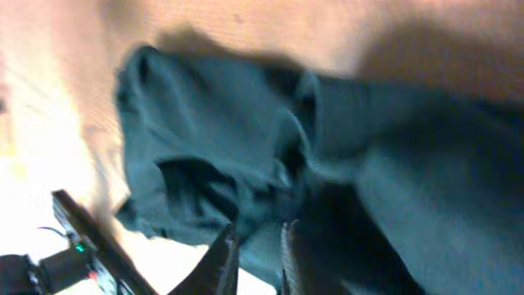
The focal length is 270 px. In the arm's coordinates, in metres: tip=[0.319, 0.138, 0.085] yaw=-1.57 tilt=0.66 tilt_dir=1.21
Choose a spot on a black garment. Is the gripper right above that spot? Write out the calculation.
Black garment: at (266, 146)
Spot straight below the gripper: (349, 174)
Offset right in the picture ≈ -0.045 m
Offset up in the picture ≈ 0.019 m
Picture right, in the arm's axes = (cos(yaw), sin(yaw)) = (cos(-1.57), sin(-1.57)) = (0.001, -1.000)
Picture up, in the arm's axes = (-sin(yaw), cos(yaw)) = (1.000, 0.001)
Move = offset right · picture right + offset up · picture up = -0.045 · (0.001, -1.000) + 0.019 · (1.000, 0.001) = (0.019, 0.045) m
New position = tip + move = (0.319, 0.138) + (0.019, 0.045) = (0.338, 0.183) m
Distance to move = √(0.019² + 0.045²) = 0.049 m
Lined up (within 0.02 m)? 0.049 ≥ 0.02, so no
